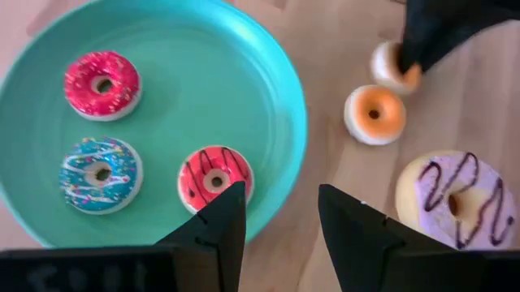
Would the centre of the photo get closer to the blue sprinkled donut if the blue sprinkled donut were nudged slightly leftward?
A. no B. yes
=> A. no
Would cropping away the left half of this picture keep the blue sprinkled donut in view?
A. no B. yes
=> A. no
